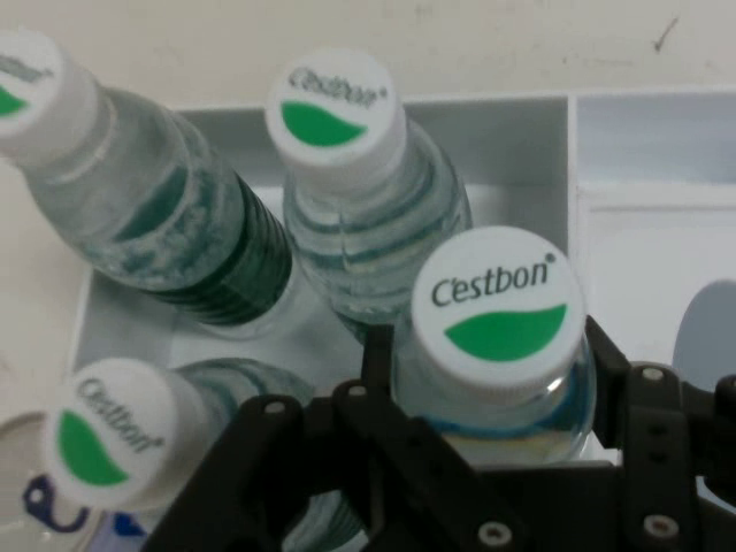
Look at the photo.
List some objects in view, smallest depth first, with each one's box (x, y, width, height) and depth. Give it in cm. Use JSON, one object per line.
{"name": "clear round container", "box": [0, 412, 101, 140], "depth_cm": 20.2}
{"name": "white plastic tray", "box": [69, 91, 667, 298], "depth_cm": 25.1}

